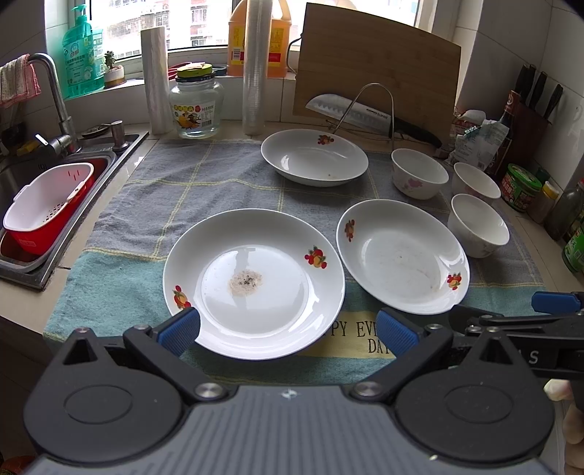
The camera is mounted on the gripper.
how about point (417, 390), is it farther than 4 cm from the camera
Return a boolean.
true

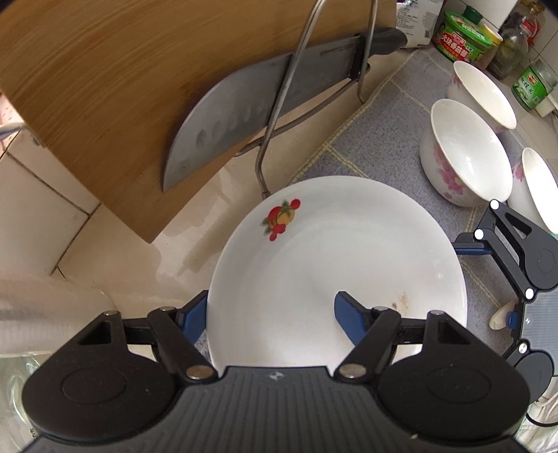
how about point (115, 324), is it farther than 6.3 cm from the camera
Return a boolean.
true

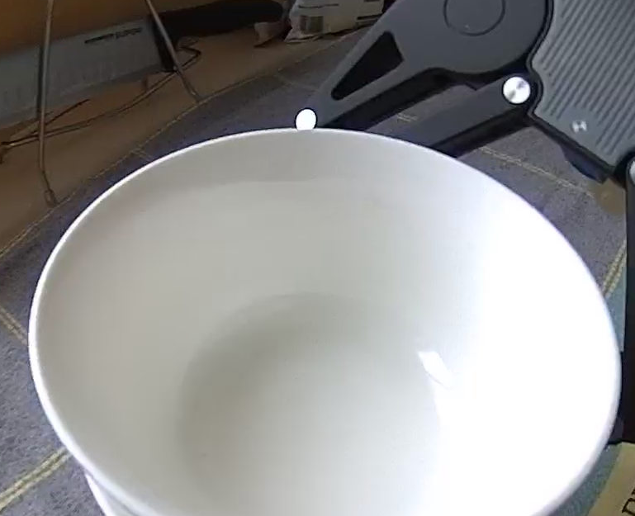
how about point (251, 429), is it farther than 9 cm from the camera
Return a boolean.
true

